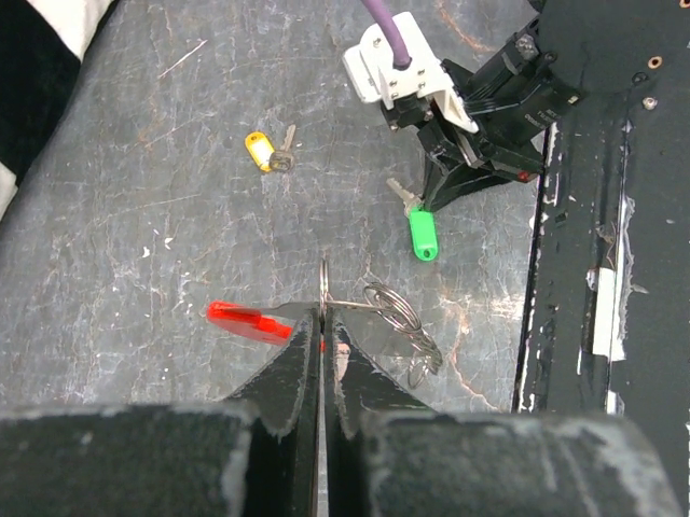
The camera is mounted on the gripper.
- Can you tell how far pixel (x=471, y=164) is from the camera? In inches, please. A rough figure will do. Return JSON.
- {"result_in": 11}
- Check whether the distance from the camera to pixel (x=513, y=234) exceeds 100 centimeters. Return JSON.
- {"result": false}
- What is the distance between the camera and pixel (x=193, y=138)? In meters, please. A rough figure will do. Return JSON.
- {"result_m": 0.48}
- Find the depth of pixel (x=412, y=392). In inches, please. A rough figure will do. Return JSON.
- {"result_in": 15}
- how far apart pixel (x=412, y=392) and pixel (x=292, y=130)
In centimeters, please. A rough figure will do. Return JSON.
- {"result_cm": 27}
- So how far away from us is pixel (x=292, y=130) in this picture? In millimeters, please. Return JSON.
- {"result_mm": 464}
